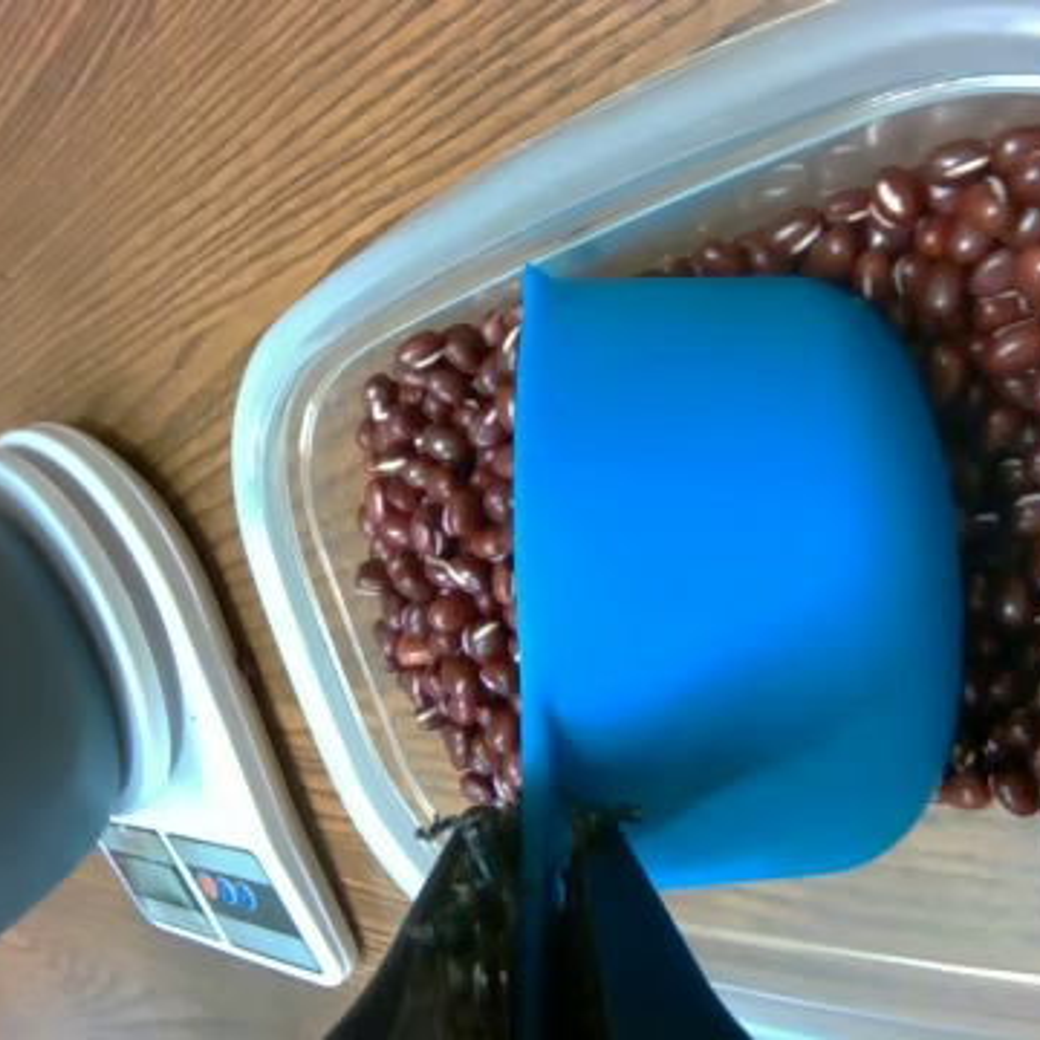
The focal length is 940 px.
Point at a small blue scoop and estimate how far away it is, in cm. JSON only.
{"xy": [741, 596], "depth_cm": 9.8}
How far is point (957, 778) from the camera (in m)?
0.130
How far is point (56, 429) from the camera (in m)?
0.324
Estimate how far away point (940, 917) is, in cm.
18.8
